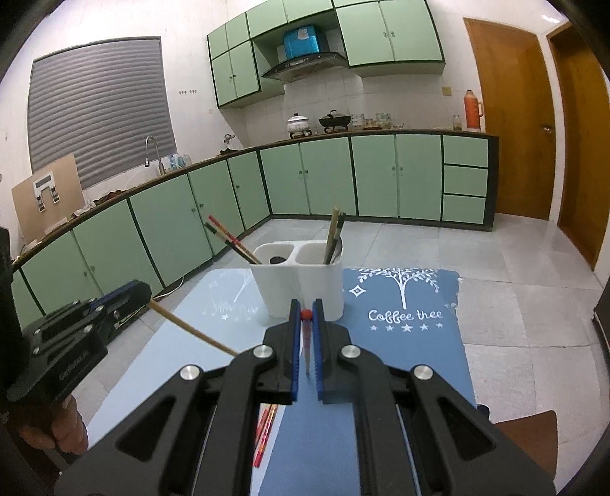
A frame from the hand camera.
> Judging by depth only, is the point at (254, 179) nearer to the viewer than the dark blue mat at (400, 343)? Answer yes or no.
No
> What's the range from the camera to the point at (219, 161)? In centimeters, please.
About 174.8cm
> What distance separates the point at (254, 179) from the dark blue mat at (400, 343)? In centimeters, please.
About 214.2cm
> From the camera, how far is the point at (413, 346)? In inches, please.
About 12.2in
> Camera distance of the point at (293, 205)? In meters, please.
About 2.289m
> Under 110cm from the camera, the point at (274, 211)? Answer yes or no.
No
